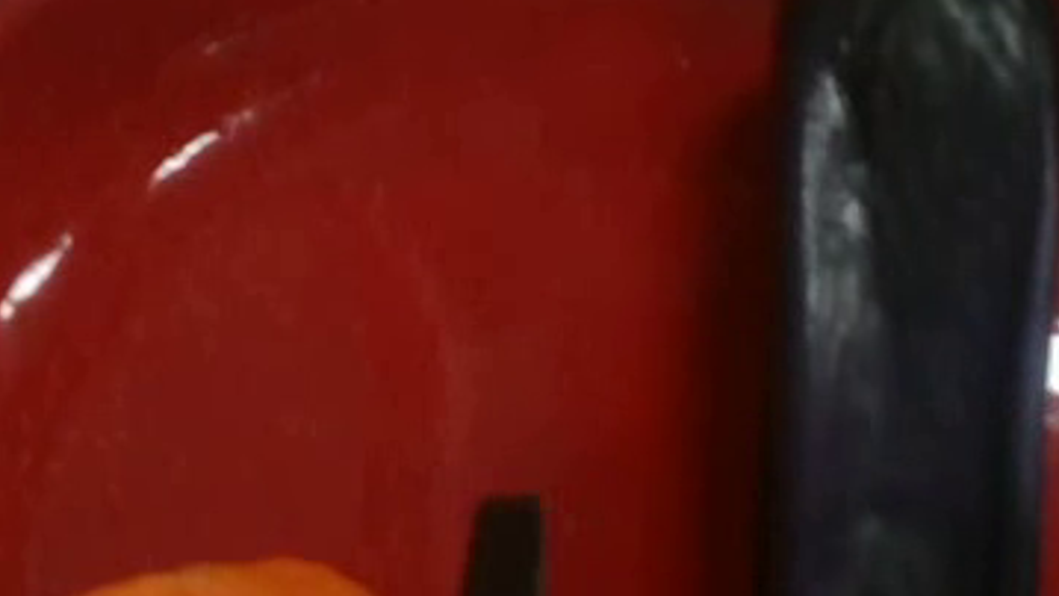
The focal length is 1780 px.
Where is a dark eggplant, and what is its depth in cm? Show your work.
Position in the image: (918, 379)
Edge pixels: (780, 367), (1045, 376)
Size in the image = √((1045 - 780)² + (376 - 367)²) = 265 px
Actual size ≈ 3.2 cm
Distance from the camera = focal length · actual size / size in the image = 1780 · 3.2 / 265 = 21.5 cm
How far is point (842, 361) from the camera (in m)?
0.217
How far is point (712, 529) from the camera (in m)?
0.247
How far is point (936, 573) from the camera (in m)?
0.209
